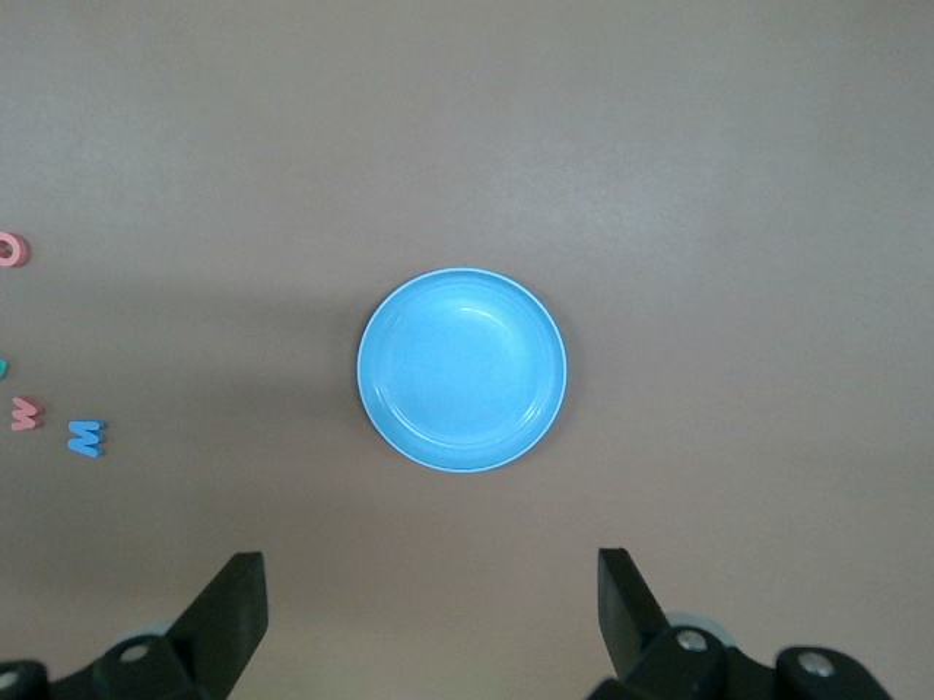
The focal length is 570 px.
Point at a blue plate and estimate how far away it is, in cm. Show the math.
Location: (461, 363)
Edge pixels: (358, 370), (565, 370)
Size in the image = 565 - 358 = 207 px
Real size: about 19.6 cm
Depth = focal length * real size / size in the image = 570 * 19.6 / 207 = 54.0 cm
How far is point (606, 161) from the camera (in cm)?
51.8
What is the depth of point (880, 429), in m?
0.555
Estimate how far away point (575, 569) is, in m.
0.590
